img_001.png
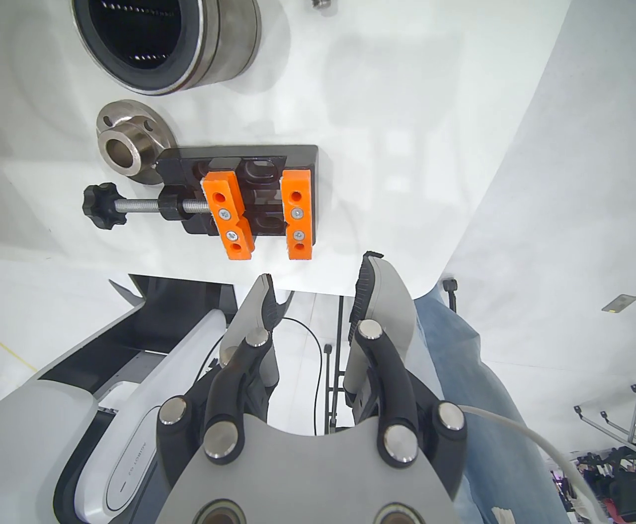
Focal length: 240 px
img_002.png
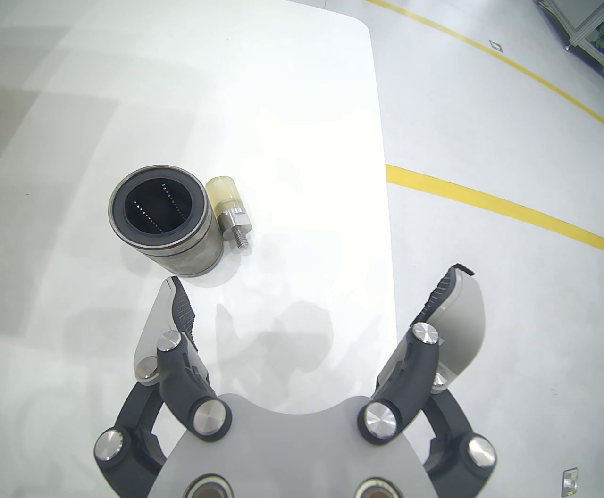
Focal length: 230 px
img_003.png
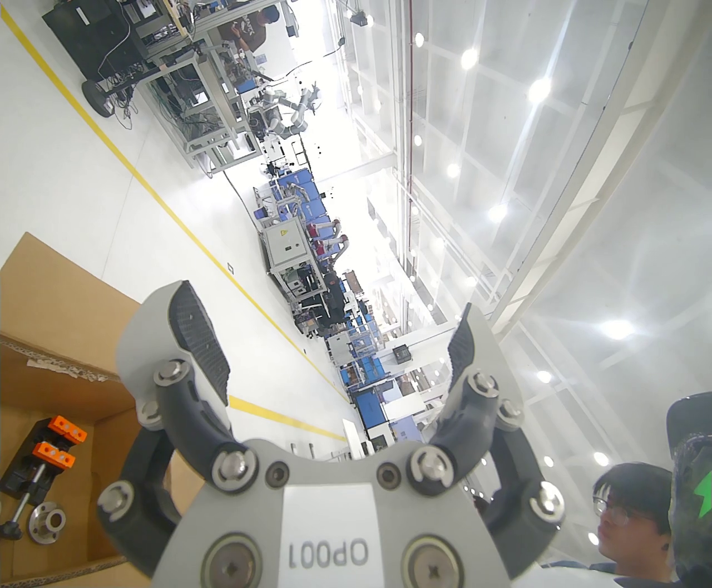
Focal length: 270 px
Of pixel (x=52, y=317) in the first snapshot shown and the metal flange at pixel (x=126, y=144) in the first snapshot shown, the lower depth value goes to the metal flange at pixel (x=126, y=144) in the first snapshot shown.
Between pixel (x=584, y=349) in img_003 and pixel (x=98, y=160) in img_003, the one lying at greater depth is pixel (x=584, y=349) in img_003.
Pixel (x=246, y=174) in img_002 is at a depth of 215 millimetres.
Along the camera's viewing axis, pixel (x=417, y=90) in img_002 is 1284 millimetres out.
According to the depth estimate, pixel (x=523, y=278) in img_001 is 891 millimetres from the camera.
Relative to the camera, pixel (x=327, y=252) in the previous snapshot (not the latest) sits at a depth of 209 millimetres.
